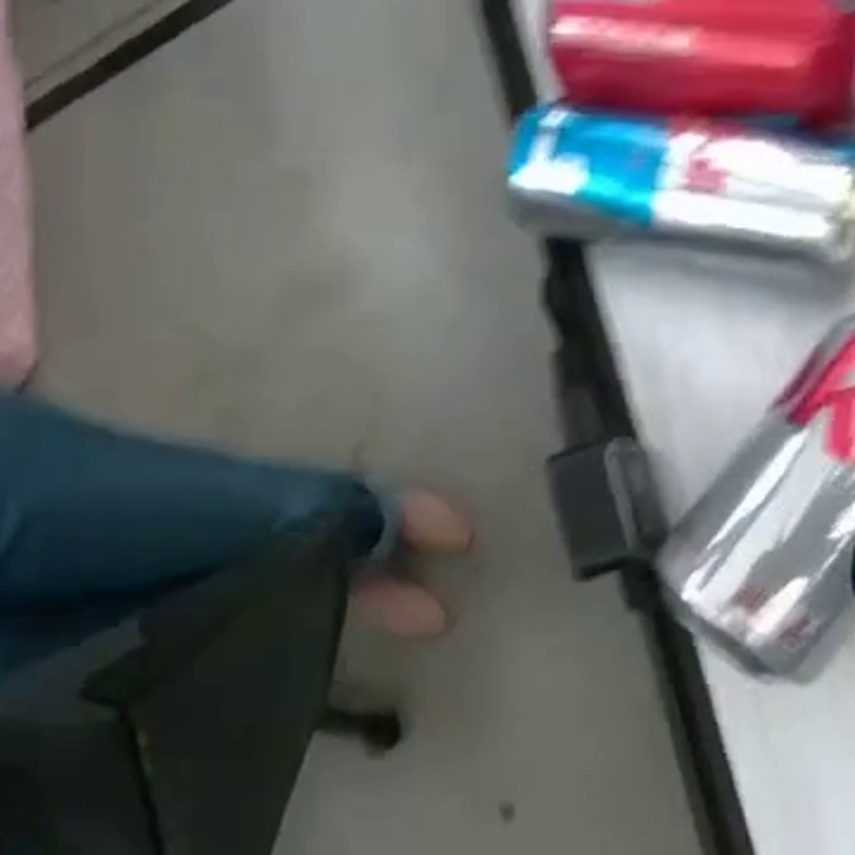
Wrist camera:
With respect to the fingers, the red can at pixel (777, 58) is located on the right.
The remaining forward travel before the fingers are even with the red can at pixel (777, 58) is 19 cm.
